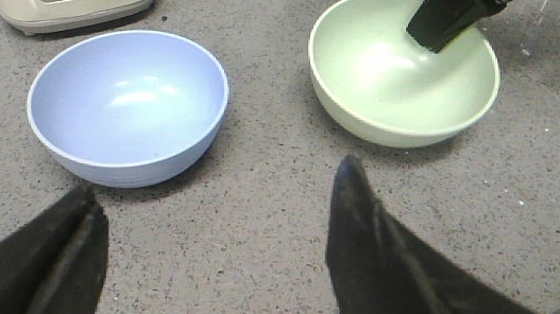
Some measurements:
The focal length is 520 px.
> How far back from the lens is the blue bowl at pixel (126,106)?
[A] 40 cm [B] 62 cm
[A]
> distance camera the green bowl at pixel (401,96)
[A] 43 cm [B] 73 cm [C] 125 cm [D] 25 cm
[A]
> Give the 3D distance separating the blue bowl at pixel (126,106) and the green bowl at pixel (401,96).
[A] 5 cm [B] 11 cm [C] 22 cm [D] 3 cm
[C]
> the blue bowl at pixel (126,106) how wide
[A] 54 cm [B] 13 cm [C] 26 cm [D] 110 cm
[B]
